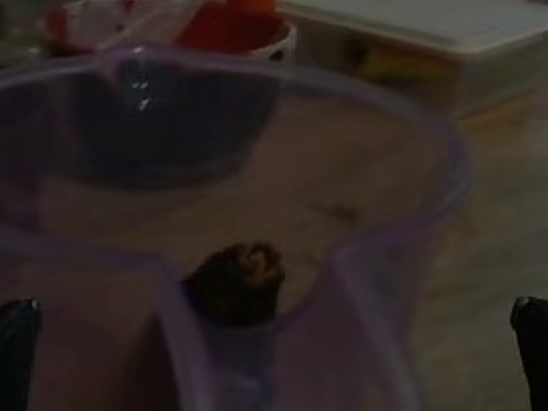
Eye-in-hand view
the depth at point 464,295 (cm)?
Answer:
Looks like 31.3 cm.
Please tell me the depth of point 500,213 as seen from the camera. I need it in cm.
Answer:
That's 38.6 cm.
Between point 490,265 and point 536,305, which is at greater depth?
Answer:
The farther one is point 490,265.
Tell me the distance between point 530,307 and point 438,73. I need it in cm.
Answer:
roughly 39.4 cm
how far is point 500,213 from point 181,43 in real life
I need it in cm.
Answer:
approx 18.7 cm
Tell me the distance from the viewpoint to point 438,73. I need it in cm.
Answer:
Maybe 48.3 cm.
